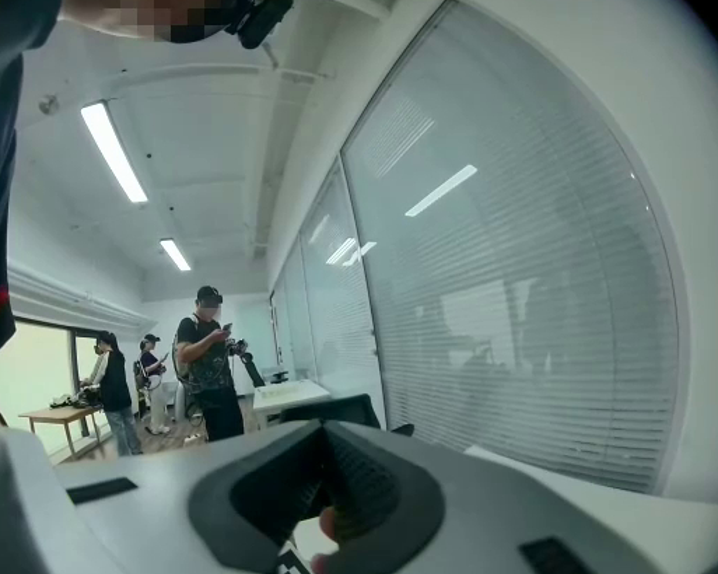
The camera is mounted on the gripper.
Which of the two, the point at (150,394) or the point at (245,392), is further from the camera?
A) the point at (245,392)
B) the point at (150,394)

A)

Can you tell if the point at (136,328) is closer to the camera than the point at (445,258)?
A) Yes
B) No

B)

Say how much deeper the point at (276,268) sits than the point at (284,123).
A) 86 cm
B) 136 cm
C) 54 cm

B)

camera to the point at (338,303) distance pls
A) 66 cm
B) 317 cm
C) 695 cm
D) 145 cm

D)

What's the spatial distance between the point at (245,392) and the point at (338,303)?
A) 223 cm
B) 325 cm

B)

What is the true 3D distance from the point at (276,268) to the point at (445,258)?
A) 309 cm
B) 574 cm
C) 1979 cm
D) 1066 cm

A)

